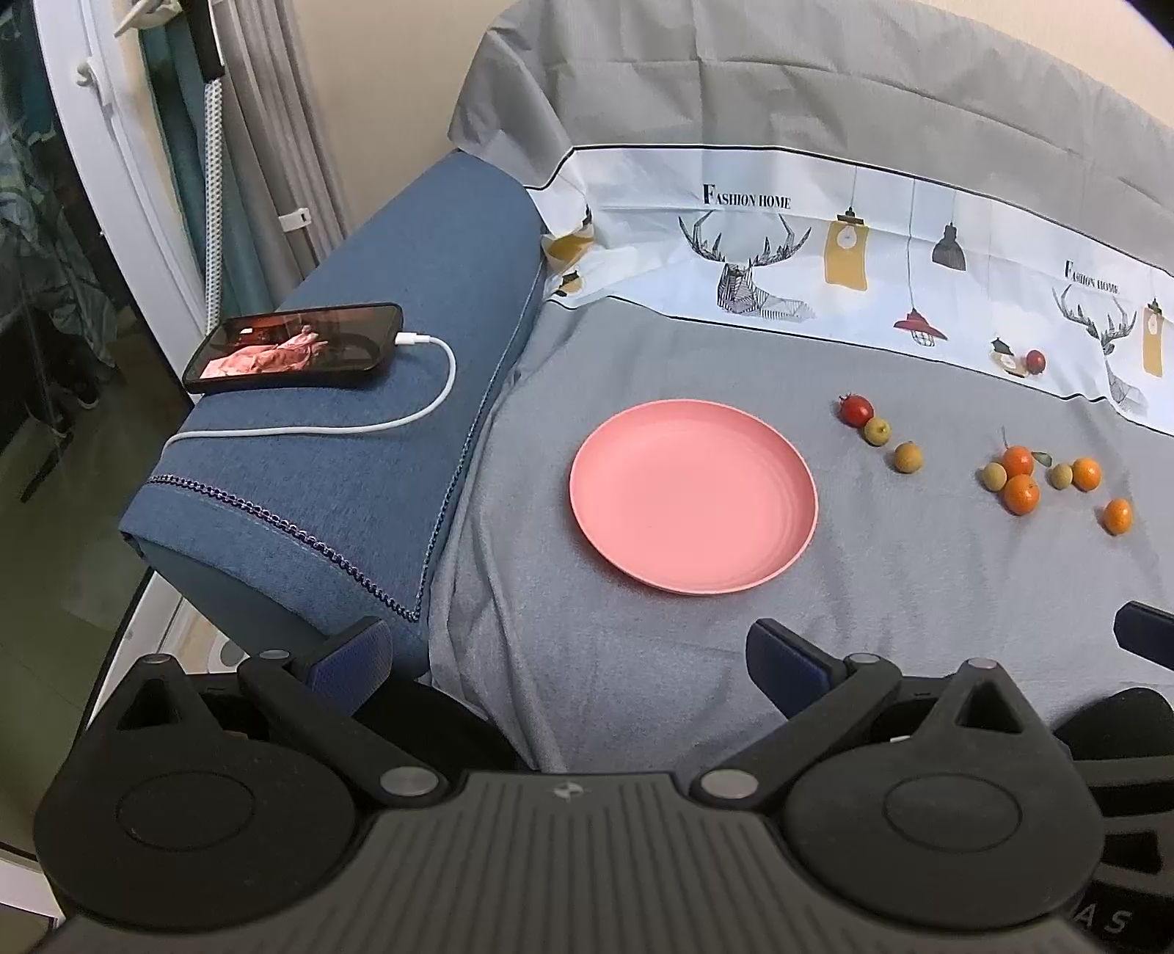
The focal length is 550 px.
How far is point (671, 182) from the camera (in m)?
0.641
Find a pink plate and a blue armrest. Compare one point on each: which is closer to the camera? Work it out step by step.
Pink plate: pixel (690, 494), depth ≈ 44.0 cm
Blue armrest: pixel (287, 541), depth ≈ 26.2 cm
Compare the depths: 26.2 < 44.0
Closer to the camera: blue armrest
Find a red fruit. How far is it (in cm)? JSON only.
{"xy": [858, 412], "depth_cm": 48.1}
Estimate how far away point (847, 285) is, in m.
0.630
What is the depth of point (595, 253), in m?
0.694
